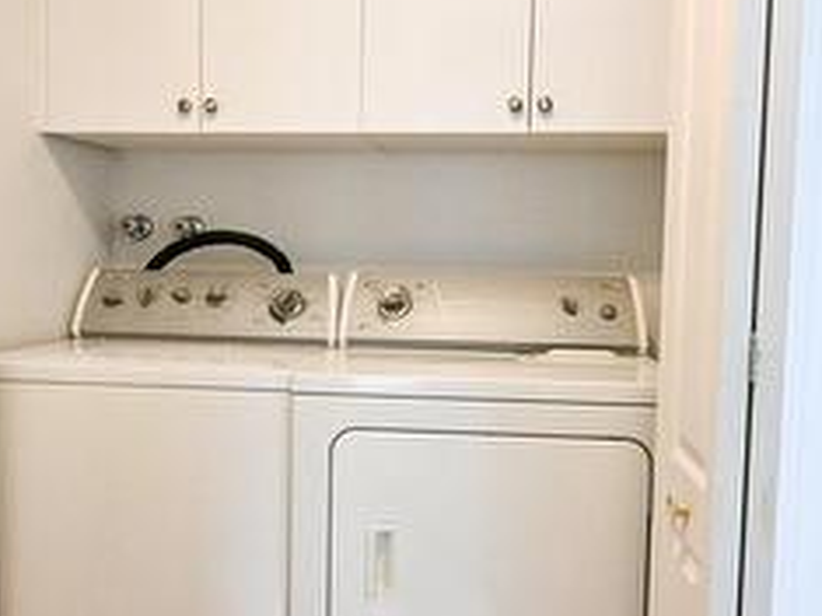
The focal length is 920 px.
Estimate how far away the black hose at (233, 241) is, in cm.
244.1
